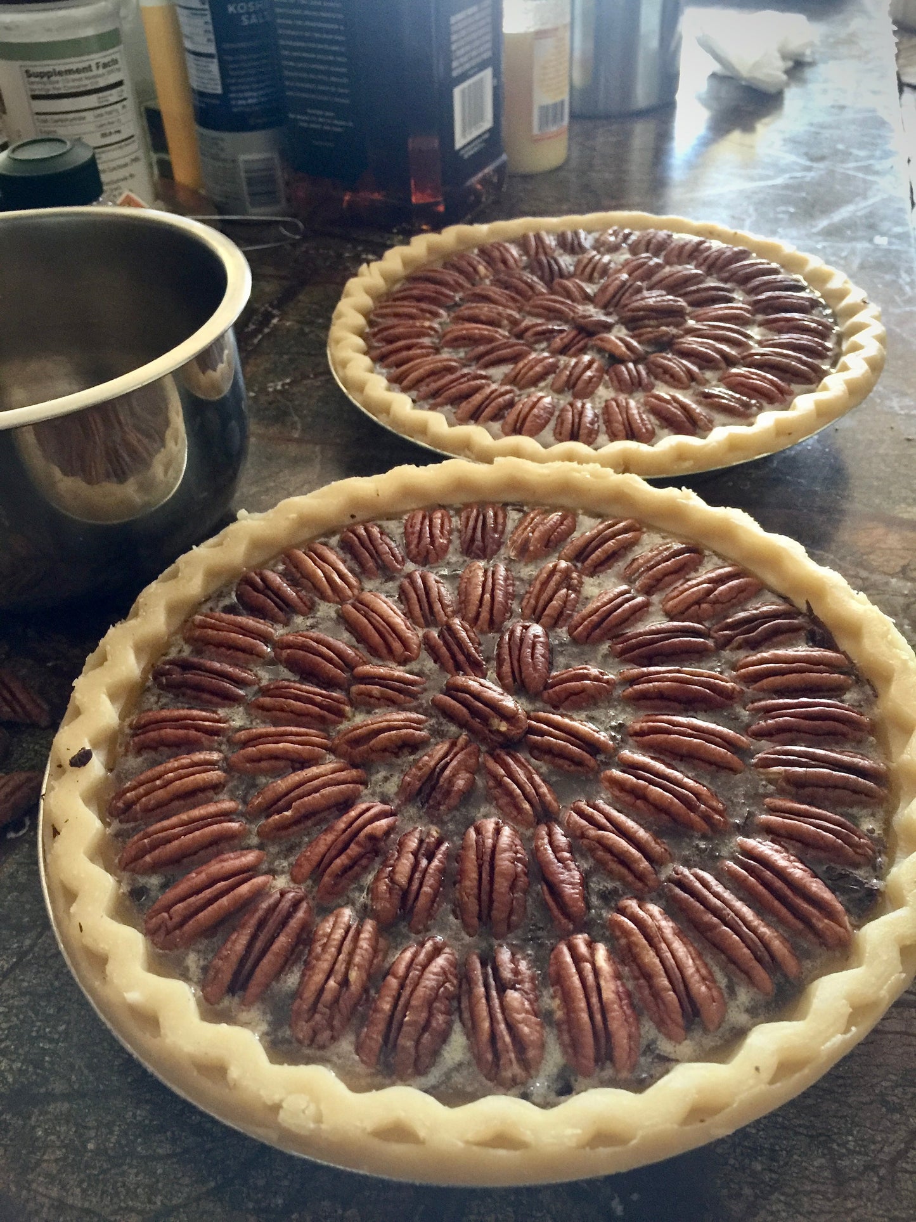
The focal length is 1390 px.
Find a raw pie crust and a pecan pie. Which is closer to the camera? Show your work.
Raw pie crust: at (617, 452), depth ~ 52.0 cm
Pecan pie: at (607, 341), depth ~ 58.0 cm
Compare the depths: 52.0 < 58.0
Answer: raw pie crust
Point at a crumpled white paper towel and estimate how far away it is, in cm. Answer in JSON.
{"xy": [759, 45], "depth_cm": 98.1}
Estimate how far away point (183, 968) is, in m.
0.391
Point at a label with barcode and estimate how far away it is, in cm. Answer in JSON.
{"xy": [473, 108], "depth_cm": 69.1}
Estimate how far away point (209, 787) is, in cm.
42.1
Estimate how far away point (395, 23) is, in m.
0.642
